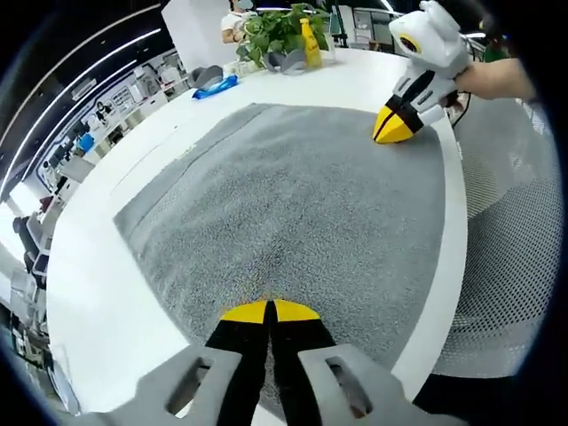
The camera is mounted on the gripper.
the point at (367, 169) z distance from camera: 174 mm
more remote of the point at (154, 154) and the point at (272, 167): The point at (154, 154)
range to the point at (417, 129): 151 mm
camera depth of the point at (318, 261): 131 mm
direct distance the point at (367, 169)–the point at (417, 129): 85 mm
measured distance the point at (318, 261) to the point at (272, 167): 116 mm
